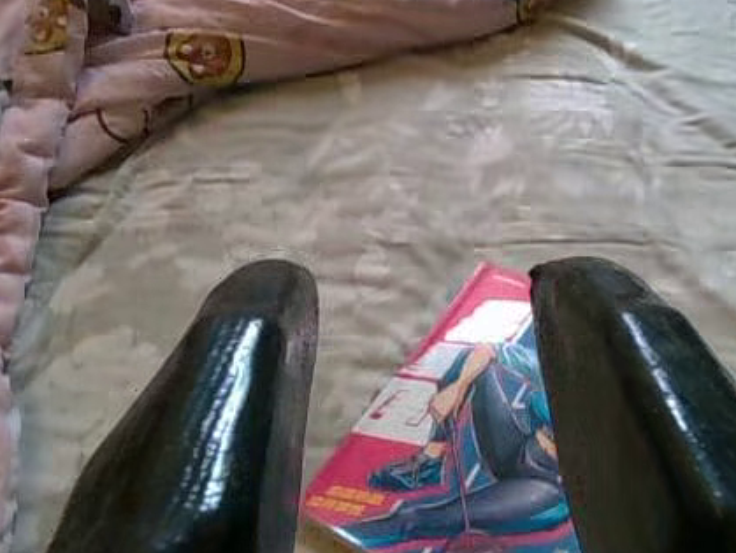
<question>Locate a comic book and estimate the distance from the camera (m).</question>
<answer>x=462, y=488, 0.368 metres</answer>
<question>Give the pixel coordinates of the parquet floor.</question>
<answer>can't see any parquet floor</answer>
